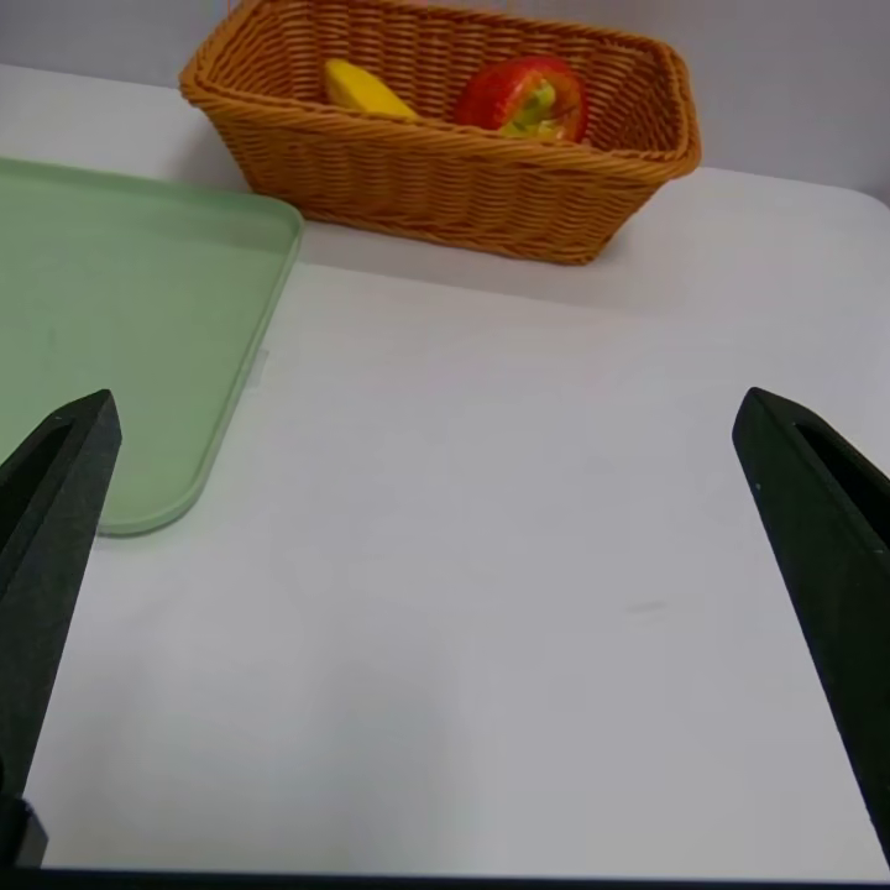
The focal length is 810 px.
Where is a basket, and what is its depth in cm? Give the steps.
Pixel: (461, 187)
Edges: (181, 88), (699, 162)
Apparent span = √((699 - 181)² + (162 - 88)²) = 523 px
Real span ≈ 28.1 cm
Depth = focal length · real span / apparent span = 810 · 28.1 / 523 = 43.5 cm
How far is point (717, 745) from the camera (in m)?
0.29
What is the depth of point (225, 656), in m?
0.31
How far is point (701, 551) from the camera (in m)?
0.36
